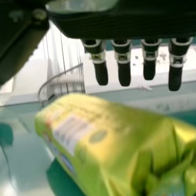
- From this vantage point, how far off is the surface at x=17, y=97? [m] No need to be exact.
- roughly 0.48 m
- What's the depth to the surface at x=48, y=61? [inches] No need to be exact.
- roughly 21 in
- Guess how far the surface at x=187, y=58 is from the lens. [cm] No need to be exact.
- roughly 49 cm
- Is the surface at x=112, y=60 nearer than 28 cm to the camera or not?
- no
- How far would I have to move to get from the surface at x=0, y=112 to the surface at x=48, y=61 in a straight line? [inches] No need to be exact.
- roughly 7 in
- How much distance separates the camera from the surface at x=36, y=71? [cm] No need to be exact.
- roughly 52 cm
